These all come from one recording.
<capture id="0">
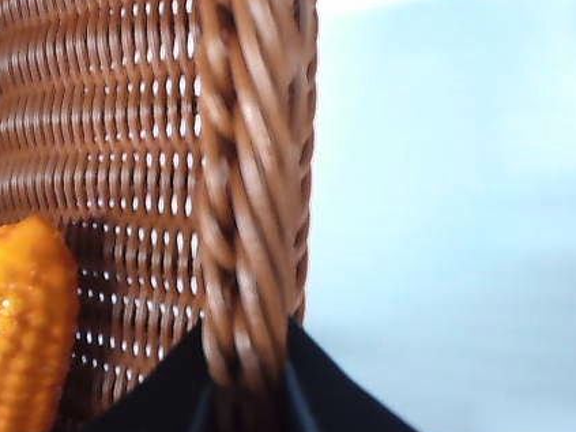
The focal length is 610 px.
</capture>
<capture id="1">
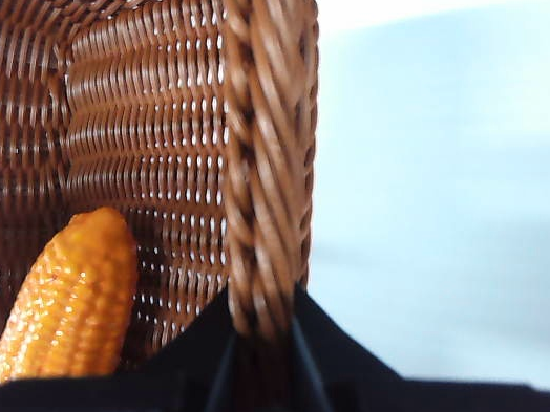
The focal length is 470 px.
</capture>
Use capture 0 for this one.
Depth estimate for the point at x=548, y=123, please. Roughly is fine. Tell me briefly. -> 32 centimetres, roughly.
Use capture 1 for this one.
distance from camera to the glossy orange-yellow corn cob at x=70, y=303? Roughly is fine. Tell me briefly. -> Roughly 18 centimetres.
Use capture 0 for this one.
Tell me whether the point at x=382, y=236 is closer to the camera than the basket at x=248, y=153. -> No.
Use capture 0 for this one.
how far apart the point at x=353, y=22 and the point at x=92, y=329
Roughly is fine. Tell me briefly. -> Somewhere around 28 centimetres.
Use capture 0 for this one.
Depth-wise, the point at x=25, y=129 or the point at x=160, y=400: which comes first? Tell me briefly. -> The point at x=160, y=400 is in front.
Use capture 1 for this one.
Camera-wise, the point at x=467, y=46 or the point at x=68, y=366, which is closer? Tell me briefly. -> Looks like the point at x=68, y=366.
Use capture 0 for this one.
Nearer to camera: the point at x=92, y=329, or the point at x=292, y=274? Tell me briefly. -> The closer one is the point at x=292, y=274.
